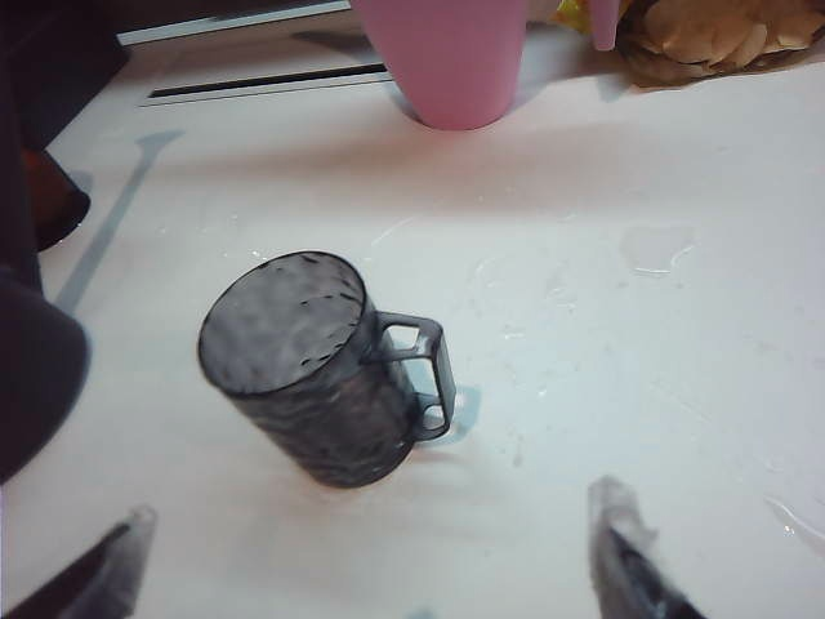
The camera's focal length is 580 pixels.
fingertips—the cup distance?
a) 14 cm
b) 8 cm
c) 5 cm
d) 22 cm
a) 14 cm

